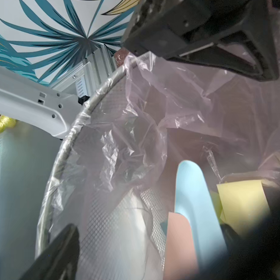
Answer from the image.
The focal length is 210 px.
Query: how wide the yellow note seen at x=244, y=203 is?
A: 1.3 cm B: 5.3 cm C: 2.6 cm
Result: B
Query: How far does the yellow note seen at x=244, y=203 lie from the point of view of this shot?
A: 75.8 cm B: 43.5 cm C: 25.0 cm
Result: C
